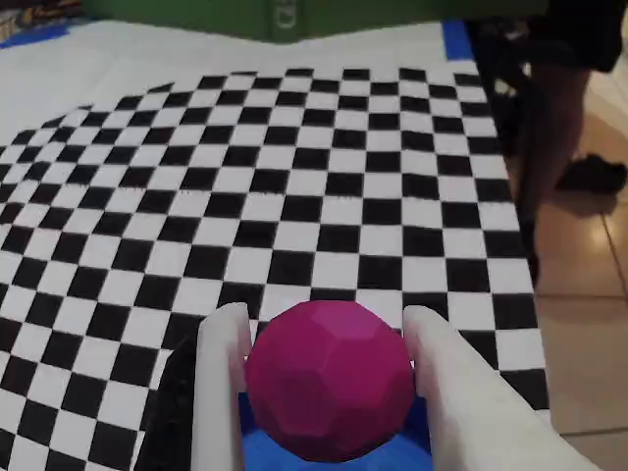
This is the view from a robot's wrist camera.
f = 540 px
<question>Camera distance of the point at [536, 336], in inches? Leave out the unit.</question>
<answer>8.6</answer>
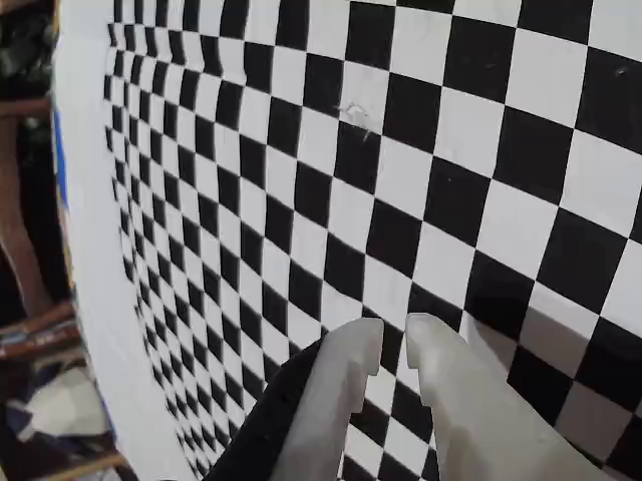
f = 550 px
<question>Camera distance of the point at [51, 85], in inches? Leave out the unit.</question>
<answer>20.4</answer>
